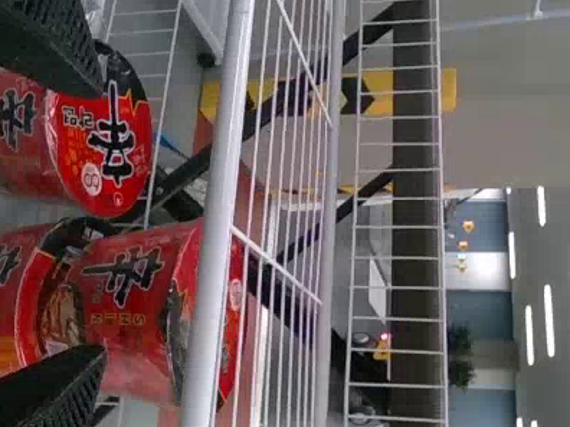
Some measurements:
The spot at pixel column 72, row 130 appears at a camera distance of 44.1cm.
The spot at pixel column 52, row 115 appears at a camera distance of 42.7cm.
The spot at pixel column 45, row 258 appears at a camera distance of 39.2cm.
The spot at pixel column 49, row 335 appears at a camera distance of 37.4cm.
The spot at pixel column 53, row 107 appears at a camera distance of 42.9cm.
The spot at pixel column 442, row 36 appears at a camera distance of 164.6cm.
